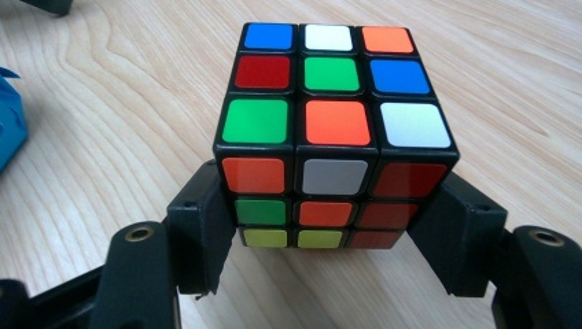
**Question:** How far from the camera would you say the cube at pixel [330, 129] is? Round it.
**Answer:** 6 cm

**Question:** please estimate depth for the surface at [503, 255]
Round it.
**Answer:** 6 cm

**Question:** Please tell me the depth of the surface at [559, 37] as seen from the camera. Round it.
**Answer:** 21 cm

